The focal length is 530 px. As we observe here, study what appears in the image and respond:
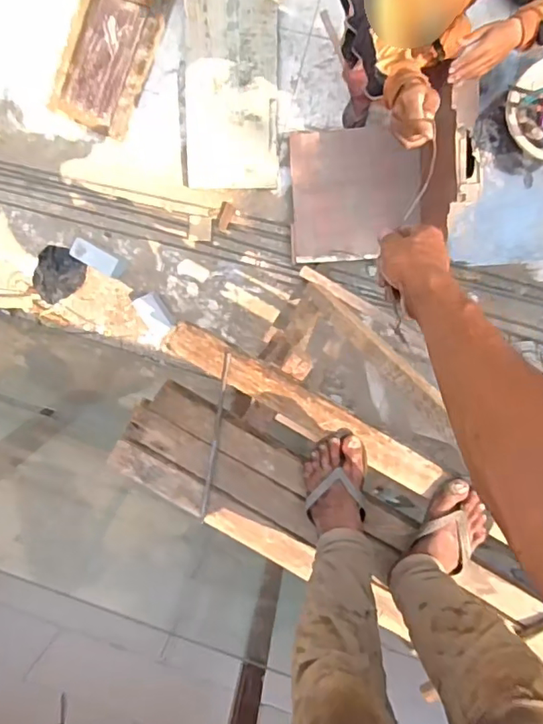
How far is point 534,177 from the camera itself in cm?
151.2

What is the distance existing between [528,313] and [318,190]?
1.085 meters

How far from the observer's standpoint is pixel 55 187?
2.596 m

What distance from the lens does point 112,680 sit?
1.575 m

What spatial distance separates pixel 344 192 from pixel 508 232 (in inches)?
34.32

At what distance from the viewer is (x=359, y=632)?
679 mm

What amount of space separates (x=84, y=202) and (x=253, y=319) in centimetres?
103.9

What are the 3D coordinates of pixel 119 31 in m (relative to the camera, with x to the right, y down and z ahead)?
(-0.692, -1.506, 2.334)

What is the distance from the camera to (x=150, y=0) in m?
2.236

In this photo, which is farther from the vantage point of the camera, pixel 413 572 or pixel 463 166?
pixel 463 166

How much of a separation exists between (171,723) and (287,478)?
107.9 centimetres

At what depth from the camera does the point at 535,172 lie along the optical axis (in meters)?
1.504

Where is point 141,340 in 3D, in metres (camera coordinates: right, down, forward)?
(-0.658, -0.109, 2.652)

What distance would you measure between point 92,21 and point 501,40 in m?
2.025

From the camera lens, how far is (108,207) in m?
2.579

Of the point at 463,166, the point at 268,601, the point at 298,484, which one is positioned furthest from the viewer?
the point at 463,166

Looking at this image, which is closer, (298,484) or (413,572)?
(413,572)

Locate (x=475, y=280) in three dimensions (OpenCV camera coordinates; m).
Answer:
(0.912, -0.368, 2.386)

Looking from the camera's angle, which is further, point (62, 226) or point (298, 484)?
point (62, 226)

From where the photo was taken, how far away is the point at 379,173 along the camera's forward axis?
2.224 m

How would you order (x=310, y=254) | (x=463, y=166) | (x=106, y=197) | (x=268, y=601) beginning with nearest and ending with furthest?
1. (x=268, y=601)
2. (x=463, y=166)
3. (x=310, y=254)
4. (x=106, y=197)

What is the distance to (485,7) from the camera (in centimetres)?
213.7

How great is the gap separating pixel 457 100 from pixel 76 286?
1.923 metres
